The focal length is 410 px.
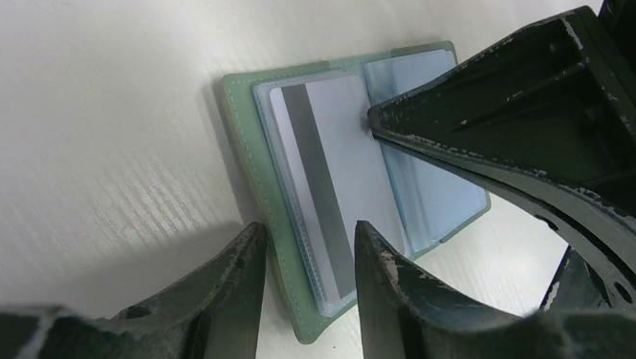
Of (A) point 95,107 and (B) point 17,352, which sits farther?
(A) point 95,107

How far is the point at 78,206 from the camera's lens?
118 millimetres

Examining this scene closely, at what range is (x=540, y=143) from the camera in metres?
0.143

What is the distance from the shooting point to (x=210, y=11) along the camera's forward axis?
0.150m

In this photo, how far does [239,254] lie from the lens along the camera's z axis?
107mm

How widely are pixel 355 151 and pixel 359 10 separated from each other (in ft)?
0.242

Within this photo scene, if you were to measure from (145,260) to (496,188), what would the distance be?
128 millimetres

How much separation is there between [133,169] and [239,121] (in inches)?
1.56

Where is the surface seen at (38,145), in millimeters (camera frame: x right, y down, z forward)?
(-78, -9, 113)

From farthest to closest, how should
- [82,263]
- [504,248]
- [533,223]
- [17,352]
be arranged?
[533,223] → [504,248] → [82,263] → [17,352]

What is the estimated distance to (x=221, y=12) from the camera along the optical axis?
0.152 metres

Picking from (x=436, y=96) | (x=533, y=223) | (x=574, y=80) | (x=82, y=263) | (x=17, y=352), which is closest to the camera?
(x=17, y=352)

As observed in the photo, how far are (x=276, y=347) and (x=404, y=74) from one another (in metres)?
0.136

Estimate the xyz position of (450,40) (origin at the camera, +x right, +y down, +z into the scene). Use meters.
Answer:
(0.080, -0.084, 0.249)

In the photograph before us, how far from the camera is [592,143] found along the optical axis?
137 millimetres

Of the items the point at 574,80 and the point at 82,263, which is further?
the point at 574,80

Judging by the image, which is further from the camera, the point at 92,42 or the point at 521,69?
the point at 521,69

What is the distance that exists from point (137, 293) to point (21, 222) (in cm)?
3.8

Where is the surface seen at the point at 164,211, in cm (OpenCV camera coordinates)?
(-5.0, 1.0, 13.4)

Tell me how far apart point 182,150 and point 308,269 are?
0.211 feet

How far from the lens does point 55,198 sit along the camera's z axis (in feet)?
0.377

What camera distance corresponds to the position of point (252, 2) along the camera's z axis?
0.531 ft

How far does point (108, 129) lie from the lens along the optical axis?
12.5cm
